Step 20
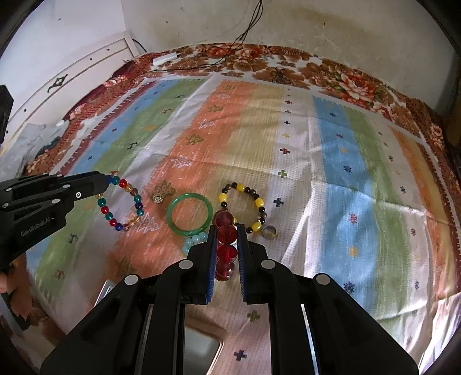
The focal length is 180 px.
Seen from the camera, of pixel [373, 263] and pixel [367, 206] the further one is pixel [367, 206].
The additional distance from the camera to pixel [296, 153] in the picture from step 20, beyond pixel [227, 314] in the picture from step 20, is 15.2 cm.
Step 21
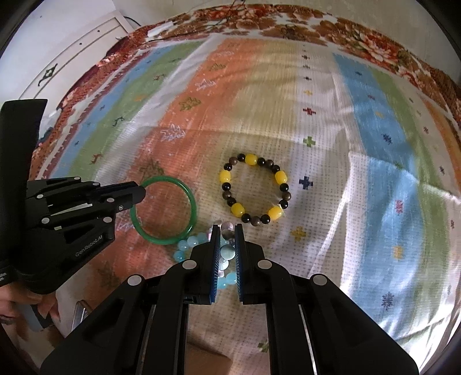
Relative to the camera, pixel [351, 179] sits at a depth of 16.9 cm.
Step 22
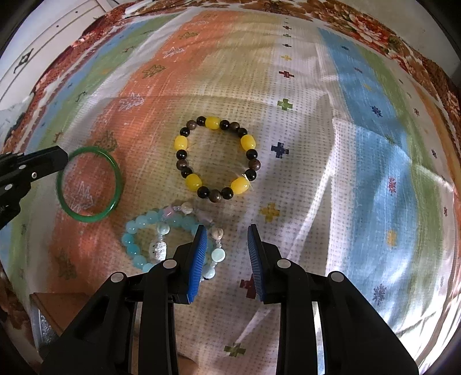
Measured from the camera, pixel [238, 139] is 15.5 cm away.
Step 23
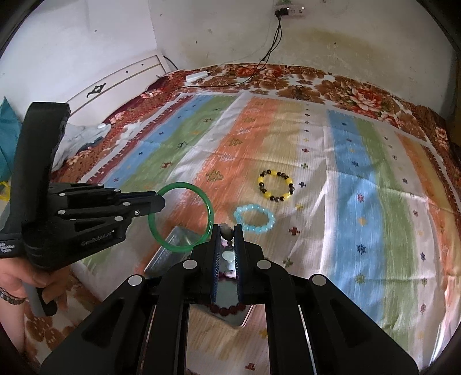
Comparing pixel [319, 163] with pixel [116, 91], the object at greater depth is pixel [116, 91].
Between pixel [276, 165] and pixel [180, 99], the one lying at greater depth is pixel [180, 99].
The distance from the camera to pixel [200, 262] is 8.1 cm.
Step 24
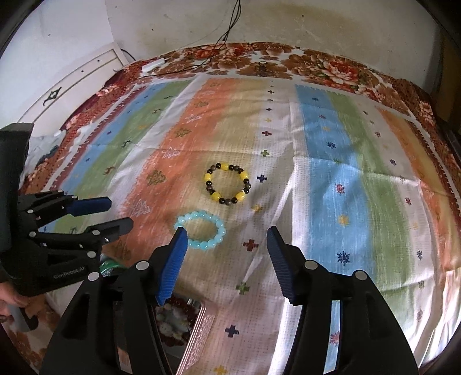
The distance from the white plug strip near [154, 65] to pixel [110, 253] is 99.5 cm.
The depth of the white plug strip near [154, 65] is 75.9 cm.
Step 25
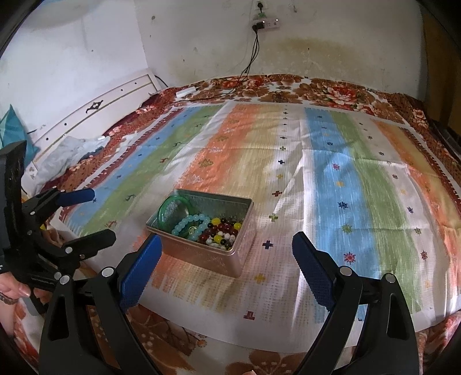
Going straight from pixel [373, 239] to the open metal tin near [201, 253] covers 28.1 cm.
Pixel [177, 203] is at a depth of 29.1 cm.
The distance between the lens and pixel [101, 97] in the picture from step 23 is 72.5 cm.
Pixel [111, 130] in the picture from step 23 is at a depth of 64.3 cm.
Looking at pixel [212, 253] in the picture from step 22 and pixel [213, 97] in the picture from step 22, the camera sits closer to pixel [212, 253] in the picture from step 22.
